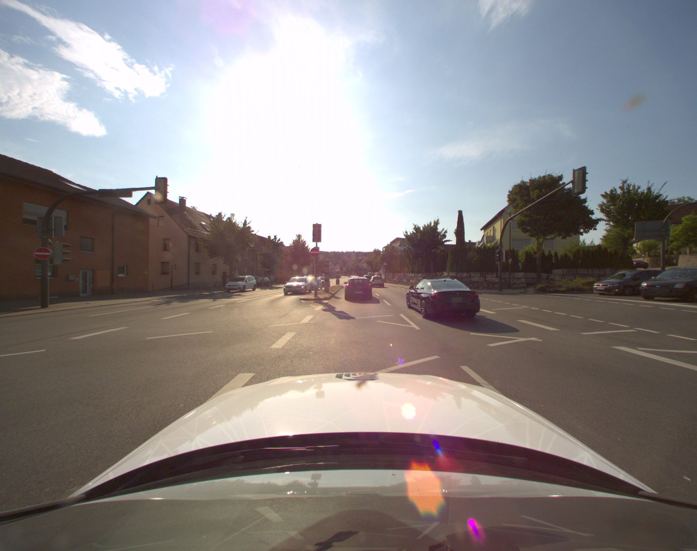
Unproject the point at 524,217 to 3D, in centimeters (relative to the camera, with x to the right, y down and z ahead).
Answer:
(1430, -464, 2183)

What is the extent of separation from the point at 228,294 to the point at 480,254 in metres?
23.6

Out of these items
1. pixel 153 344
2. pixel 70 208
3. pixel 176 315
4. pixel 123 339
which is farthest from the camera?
pixel 70 208

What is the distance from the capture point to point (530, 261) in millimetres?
24533

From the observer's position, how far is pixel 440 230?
93.4 feet

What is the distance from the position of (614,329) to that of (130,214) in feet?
101

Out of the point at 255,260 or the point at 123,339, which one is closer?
the point at 123,339

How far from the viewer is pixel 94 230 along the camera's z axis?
19.4 metres

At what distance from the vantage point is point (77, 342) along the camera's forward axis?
6206mm

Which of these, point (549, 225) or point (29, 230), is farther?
point (549, 225)

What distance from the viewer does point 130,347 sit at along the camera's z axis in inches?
228

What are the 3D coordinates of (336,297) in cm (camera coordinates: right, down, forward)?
(-115, 161, 1827)

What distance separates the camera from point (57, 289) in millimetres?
16960

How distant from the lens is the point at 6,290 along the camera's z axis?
1457cm

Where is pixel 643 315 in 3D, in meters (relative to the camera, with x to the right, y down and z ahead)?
(9.36, 1.33, 8.40)

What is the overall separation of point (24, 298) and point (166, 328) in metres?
15.6

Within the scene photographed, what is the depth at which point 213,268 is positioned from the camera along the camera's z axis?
3449 centimetres

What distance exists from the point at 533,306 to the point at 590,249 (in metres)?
17.8

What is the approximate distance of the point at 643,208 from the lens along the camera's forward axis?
25.0 m

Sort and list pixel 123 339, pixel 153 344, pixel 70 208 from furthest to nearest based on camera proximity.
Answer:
pixel 70 208 > pixel 123 339 > pixel 153 344

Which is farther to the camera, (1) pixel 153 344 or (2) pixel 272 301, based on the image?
(2) pixel 272 301

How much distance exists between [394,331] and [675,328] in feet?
23.0

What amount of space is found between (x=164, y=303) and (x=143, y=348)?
39.4 feet
